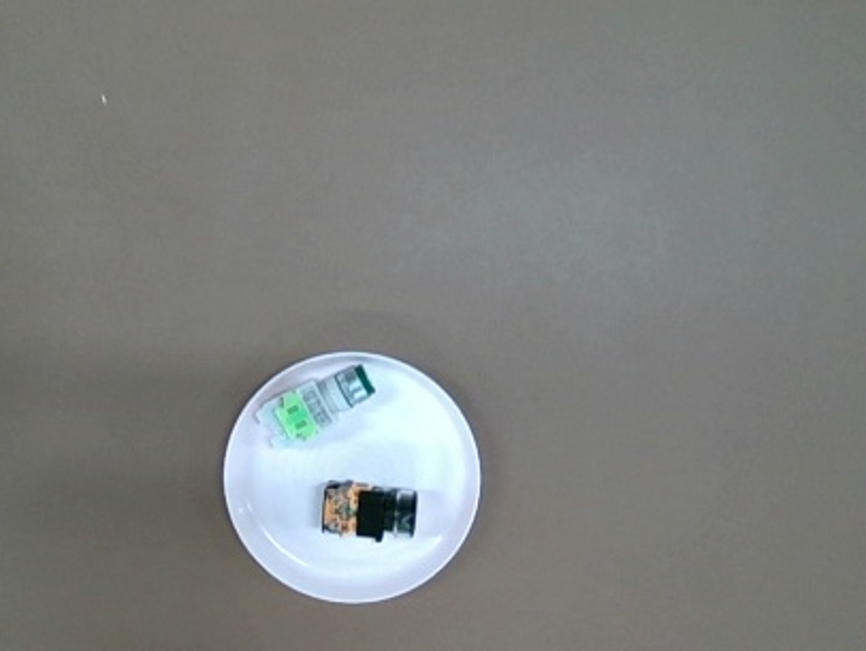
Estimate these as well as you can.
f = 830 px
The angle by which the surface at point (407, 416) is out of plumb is 78 degrees.
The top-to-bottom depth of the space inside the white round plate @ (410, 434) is 0.014 m.
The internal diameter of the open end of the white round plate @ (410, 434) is 0.171 m.
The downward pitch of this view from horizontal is 87 degrees.
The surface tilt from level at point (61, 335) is 0 degrees.
